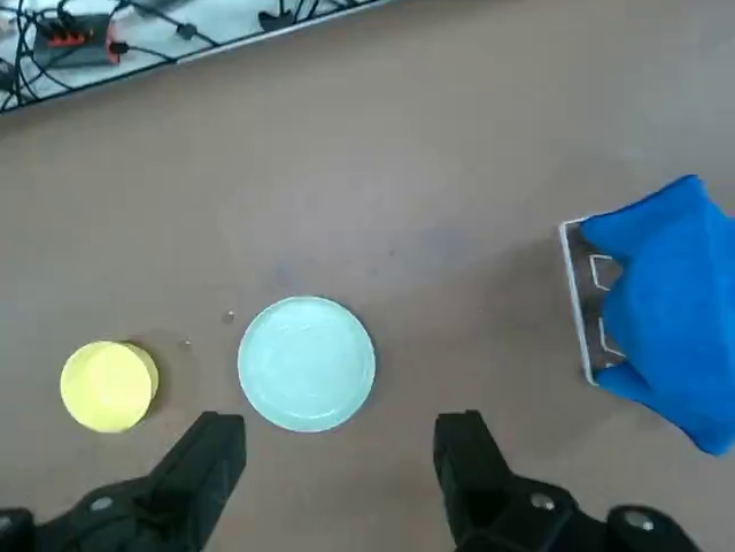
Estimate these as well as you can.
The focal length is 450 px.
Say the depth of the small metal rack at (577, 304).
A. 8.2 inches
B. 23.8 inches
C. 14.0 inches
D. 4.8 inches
B. 23.8 inches
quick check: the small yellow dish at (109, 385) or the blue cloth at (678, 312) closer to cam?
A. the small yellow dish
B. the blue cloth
B. the blue cloth
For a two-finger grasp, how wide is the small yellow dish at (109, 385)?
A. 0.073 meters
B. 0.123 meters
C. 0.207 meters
B. 0.123 meters
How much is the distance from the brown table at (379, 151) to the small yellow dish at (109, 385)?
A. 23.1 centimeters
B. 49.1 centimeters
B. 49.1 centimeters
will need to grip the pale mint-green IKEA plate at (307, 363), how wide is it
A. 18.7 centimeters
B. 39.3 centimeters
A. 18.7 centimeters
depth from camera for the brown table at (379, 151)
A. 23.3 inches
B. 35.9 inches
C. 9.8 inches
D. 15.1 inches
A. 23.3 inches
